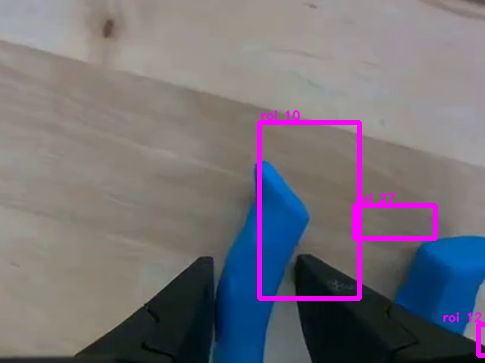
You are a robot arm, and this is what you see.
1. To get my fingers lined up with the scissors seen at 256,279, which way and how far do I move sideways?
left: 2 mm
